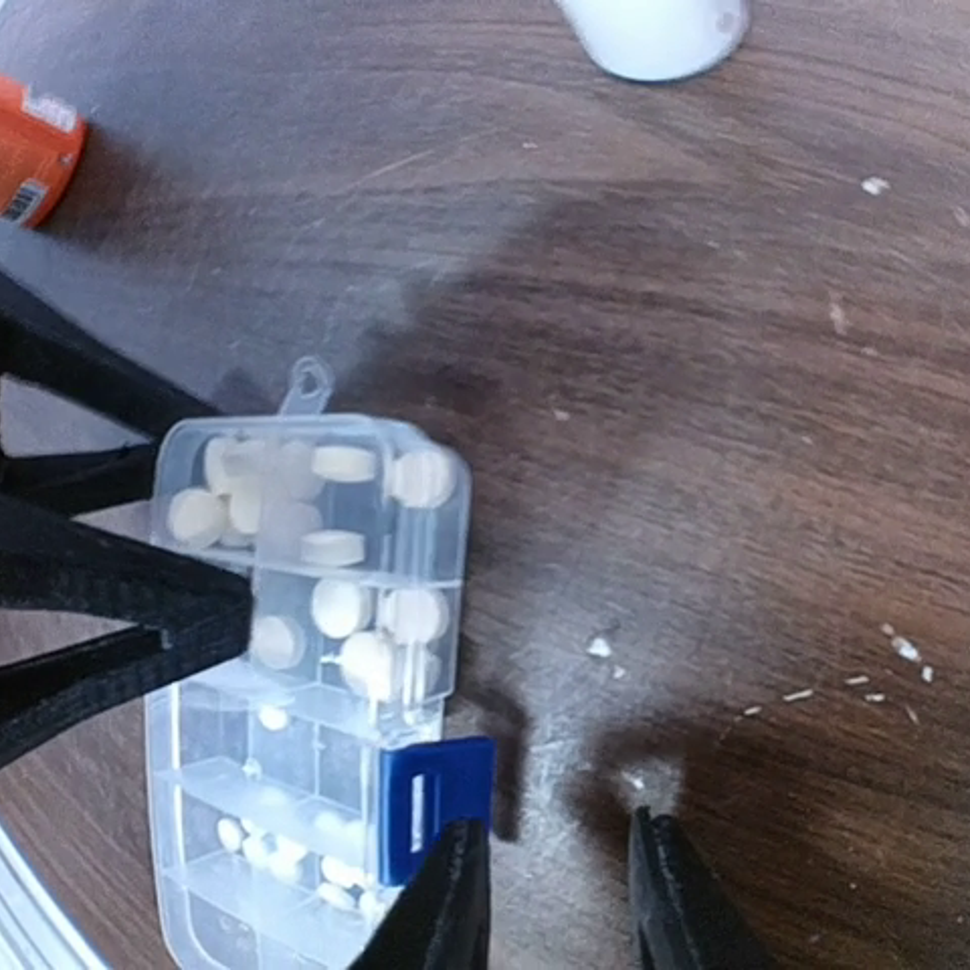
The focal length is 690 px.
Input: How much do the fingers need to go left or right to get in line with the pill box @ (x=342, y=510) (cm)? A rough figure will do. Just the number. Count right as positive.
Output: -4
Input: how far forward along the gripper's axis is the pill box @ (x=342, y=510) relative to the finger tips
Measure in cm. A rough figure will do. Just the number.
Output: 4
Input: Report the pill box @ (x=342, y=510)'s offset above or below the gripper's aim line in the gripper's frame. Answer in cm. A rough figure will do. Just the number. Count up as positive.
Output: 4
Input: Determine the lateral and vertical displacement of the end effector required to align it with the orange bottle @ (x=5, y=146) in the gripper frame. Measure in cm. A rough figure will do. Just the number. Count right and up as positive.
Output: -20, 13
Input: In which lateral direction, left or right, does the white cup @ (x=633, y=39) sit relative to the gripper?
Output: right
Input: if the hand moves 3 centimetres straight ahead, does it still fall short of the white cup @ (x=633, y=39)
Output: yes
